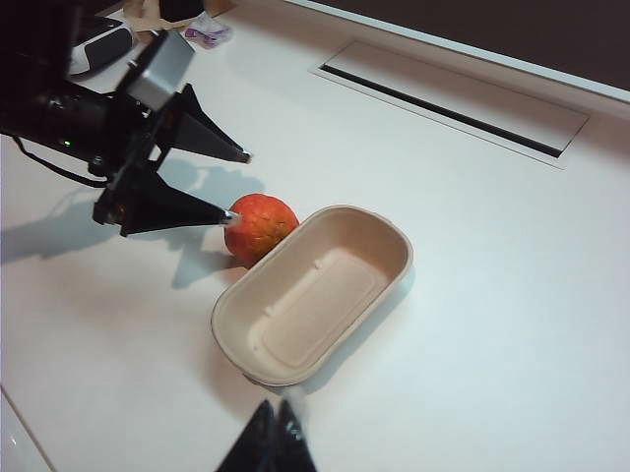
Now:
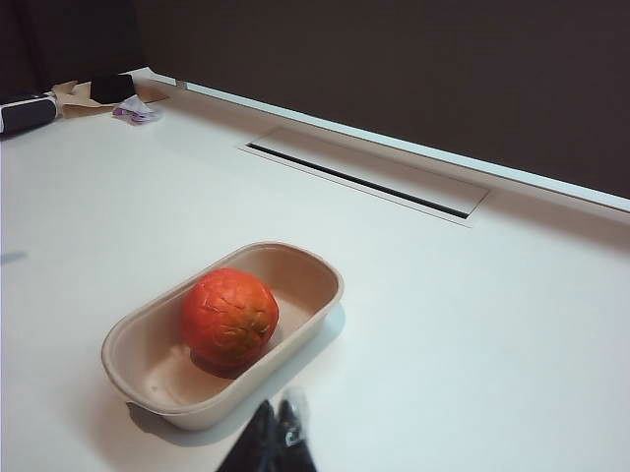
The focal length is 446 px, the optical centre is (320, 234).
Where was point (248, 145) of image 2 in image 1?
[322, 67]
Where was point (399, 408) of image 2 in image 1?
[466, 374]
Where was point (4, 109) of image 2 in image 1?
[86, 47]
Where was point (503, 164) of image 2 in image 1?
[608, 84]
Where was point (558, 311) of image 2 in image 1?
out of view
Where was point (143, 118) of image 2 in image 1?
[214, 40]
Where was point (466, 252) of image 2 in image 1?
[550, 200]
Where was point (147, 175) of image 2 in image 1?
[225, 114]
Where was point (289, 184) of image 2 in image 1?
[365, 118]
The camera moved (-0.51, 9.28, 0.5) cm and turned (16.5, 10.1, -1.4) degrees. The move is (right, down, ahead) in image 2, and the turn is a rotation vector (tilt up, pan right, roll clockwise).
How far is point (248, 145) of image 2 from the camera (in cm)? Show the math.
Match in image 1: (322, 67)
Lens distortion: small
Without the rotation = (322, 67) rotated by (-16.5, -10.1, 1.4) degrees = (247, 201)
Disparity in y = 201 - 145 = 56 px
Pixels from centre = 201 - 234 = -33 px
Depth = (focal length · move down - pixels from centre · move ahead) / disparity = (446 · 9.28 - (-33) · 0.5) / 56 = (4138.88 - (-16.5)) / 56 = 4155.38 / 56 = 74.2 cm
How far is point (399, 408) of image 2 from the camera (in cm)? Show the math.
Match in image 1: (466, 374)
Lens distortion: small
Without the rotation = (466, 374) rotated by (-16.5, -10.1, 1.4) degrees = (392, 527)
Disparity in y = 527 - 408 = 119 px
Pixels from centre = 527 - 234 = 293 px
Depth = (focal length · move down - pixels from centre · move ahead) / disparity = (446 · 9.28 - 293 · 0.5) / 119 = (4138.88 - 146.5) / 119 = 3992.38 / 119 = 33.5 cm
